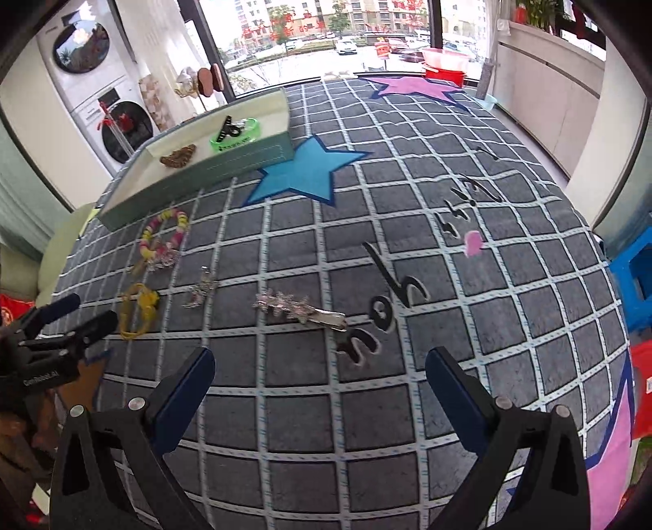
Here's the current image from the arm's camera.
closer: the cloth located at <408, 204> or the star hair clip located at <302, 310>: the star hair clip
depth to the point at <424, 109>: 27.9 centimeters
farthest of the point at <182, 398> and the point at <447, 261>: the point at <447, 261>
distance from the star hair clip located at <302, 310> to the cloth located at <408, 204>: 11.9 centimeters
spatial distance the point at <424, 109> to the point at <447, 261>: 27.2 centimeters
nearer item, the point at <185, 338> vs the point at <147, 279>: the point at <185, 338>
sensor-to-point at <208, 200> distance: 23.8 centimeters
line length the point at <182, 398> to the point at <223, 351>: 7.9 centimeters
